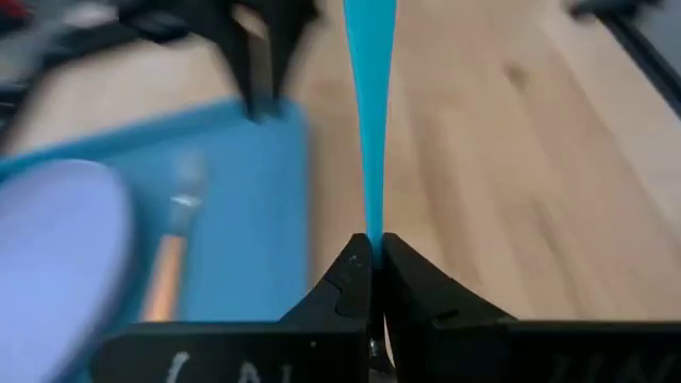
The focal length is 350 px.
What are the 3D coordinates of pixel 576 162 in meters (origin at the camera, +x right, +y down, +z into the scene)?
(0.170, -0.024, 0.250)

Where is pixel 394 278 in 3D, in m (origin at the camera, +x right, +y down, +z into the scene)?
(0.012, 0.019, 0.079)

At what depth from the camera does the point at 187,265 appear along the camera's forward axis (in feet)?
0.982

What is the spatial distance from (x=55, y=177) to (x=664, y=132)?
1.783 feet

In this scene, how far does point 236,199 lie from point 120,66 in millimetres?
356

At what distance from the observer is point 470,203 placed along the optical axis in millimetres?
257

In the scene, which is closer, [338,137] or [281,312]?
[281,312]

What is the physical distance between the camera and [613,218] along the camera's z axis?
22.4 cm

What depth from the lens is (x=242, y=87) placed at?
0.722 feet

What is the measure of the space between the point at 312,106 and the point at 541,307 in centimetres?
26.6

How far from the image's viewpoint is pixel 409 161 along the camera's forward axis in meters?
0.291

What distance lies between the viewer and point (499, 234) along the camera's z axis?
240mm

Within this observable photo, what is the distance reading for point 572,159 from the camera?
0.826 ft

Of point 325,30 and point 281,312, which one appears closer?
point 281,312

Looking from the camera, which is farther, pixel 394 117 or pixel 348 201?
pixel 394 117

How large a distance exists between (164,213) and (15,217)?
0.177 metres

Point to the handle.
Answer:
[370,117]

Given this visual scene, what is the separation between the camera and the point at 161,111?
0.426m
